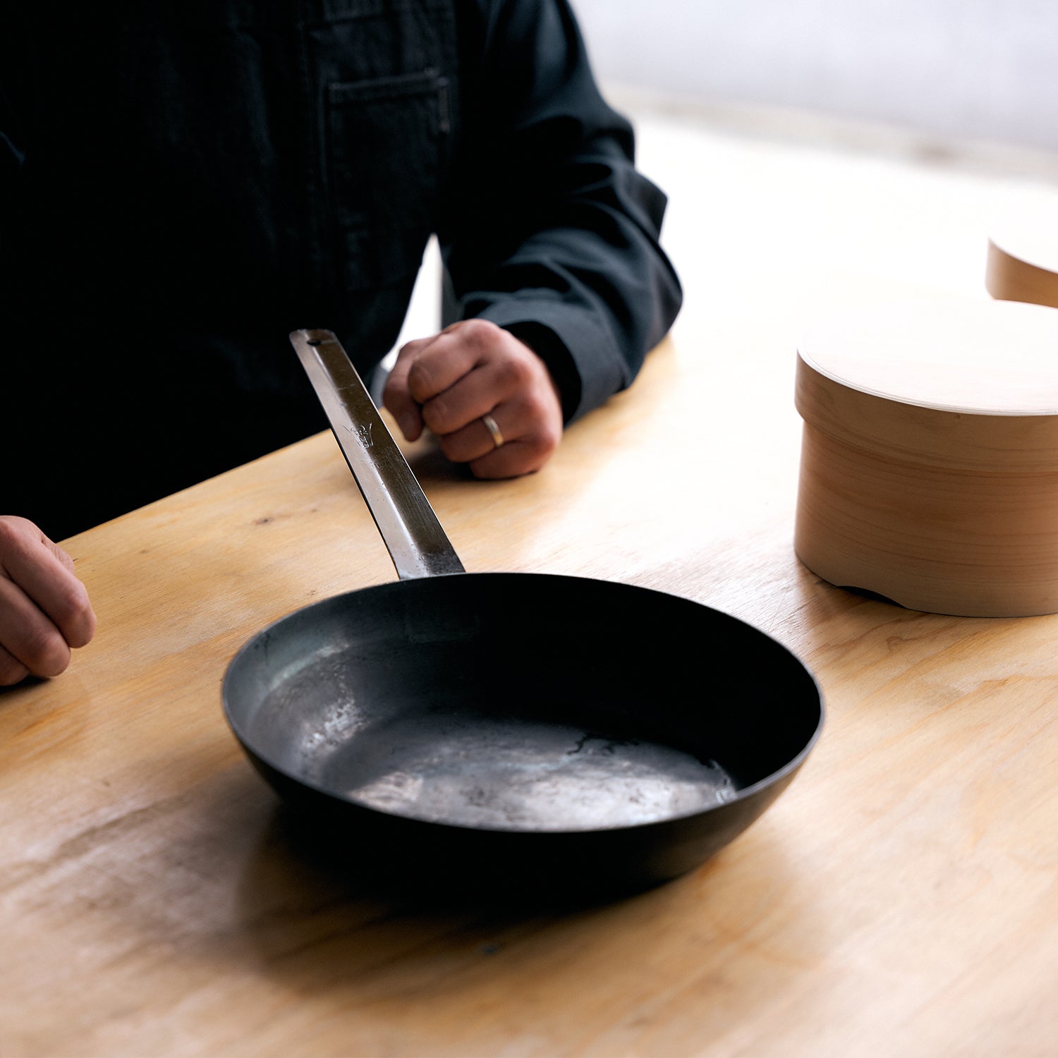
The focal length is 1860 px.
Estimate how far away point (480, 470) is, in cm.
120.2
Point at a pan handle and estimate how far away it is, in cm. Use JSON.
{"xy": [377, 460], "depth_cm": 104.0}
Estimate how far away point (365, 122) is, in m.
1.465
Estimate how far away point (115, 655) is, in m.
0.995
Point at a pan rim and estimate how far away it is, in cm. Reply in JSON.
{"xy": [534, 829], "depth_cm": 78.5}
